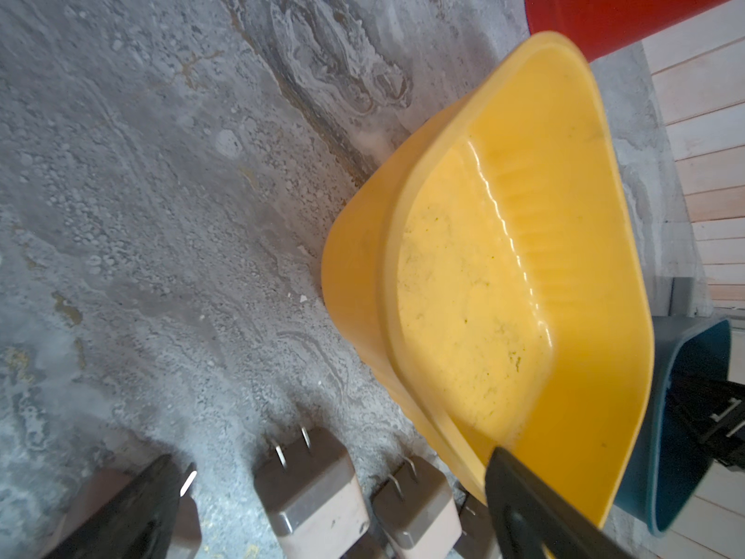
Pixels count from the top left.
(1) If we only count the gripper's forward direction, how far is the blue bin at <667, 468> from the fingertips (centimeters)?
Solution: 14.5 centimeters
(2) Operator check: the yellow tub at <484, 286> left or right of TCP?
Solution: right
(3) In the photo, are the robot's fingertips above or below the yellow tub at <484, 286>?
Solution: below
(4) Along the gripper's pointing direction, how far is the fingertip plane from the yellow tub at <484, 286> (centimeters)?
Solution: 12.7 centimeters
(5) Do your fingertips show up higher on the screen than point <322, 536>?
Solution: yes
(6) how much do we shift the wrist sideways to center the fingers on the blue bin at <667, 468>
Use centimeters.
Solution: right: 34.6 centimeters
